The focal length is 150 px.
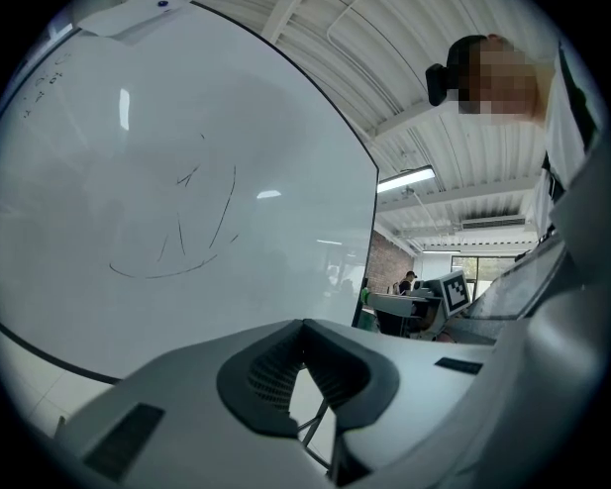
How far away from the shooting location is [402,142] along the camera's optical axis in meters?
1.65

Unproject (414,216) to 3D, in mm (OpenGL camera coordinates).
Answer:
(2898, 744, -3427)

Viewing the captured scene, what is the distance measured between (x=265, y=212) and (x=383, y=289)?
15.038 ft

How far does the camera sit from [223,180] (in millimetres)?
241

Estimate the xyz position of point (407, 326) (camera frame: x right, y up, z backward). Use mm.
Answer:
(184, -148, -220)

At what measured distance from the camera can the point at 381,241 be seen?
4.04m

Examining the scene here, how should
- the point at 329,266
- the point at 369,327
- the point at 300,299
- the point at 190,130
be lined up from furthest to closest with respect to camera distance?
the point at 369,327
the point at 329,266
the point at 300,299
the point at 190,130

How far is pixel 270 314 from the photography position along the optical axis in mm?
322

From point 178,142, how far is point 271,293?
0.35 meters

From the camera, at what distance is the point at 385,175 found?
2393mm

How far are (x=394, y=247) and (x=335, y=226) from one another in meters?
5.00

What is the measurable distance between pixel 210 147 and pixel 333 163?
374mm

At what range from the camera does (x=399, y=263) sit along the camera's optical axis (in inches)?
186.15

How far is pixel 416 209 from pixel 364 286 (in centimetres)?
361.8

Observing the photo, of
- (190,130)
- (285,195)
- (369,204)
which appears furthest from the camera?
(369,204)

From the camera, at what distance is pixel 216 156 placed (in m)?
0.23

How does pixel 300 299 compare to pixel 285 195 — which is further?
pixel 300 299

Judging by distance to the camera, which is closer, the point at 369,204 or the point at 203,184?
the point at 203,184

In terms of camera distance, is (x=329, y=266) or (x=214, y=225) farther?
(x=329, y=266)

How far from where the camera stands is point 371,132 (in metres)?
1.62

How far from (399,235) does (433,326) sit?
5.01 meters

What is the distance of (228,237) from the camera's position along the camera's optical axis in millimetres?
255

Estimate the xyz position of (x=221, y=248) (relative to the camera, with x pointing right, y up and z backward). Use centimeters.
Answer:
(-15.1, -0.8, -24.7)
